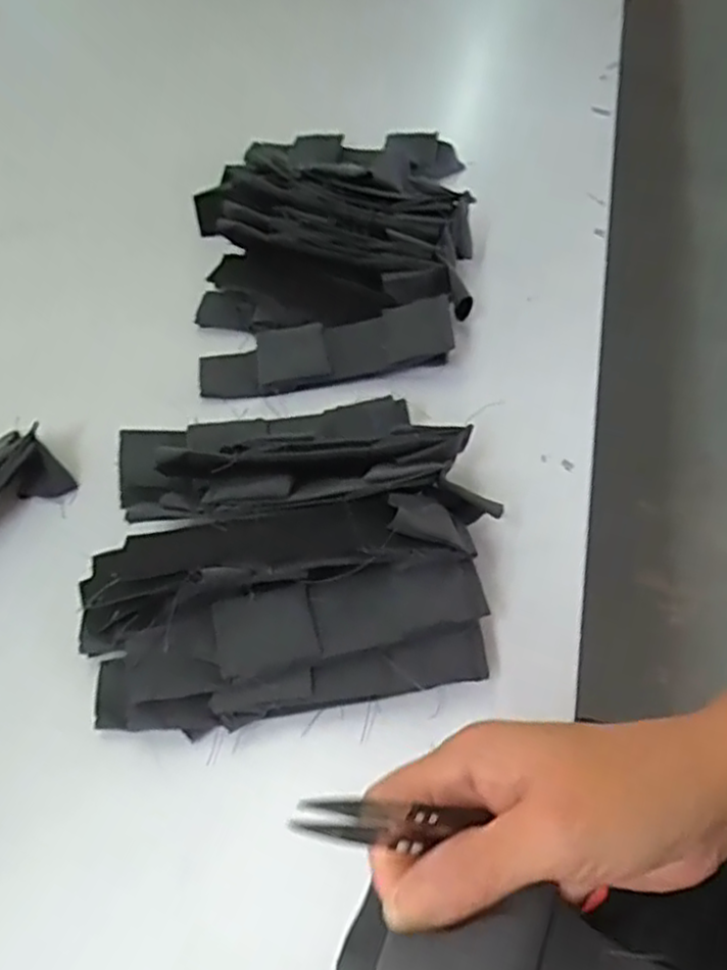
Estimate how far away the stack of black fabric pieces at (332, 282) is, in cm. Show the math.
Edges: (198, 304), (472, 304)
Real size ≈ 23.6 cm
Size in the image = 472 - 198 = 274 px
Focal length ≈ 750 px
Depth = focal length × real size / size in the image = 750 × 23.6 / 274 = 64.6 cm
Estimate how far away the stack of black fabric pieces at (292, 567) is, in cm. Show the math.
Edges: (78, 585), (482, 585)
Real size ≈ 24.5 cm
Size in the image = 482 - 78 = 404 px
Depth = focal length × real size / size in the image = 750 × 24.5 / 404 = 45.5 cm
